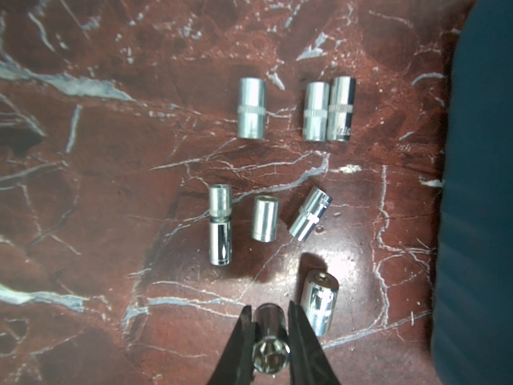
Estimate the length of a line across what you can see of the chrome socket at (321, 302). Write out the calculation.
True size ≈ 1.7 cm
Edges: (301, 298), (334, 306)
Apparent size = √((334 − 301)² + (306 − 298)²) = 34 px
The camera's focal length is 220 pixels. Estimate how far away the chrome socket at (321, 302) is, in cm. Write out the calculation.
Depth = focal length × true size ÷ apparent size = 220 × 1.7 ÷ 34 = 11.0 cm
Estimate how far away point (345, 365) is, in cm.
13.7
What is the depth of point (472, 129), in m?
0.092
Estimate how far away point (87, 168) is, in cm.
10.3
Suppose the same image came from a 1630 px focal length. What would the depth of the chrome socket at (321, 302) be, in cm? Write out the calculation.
Depth = focal length × true size ÷ apparent size = 1630 × 1.7 ÷ 34 = 81.5 cm
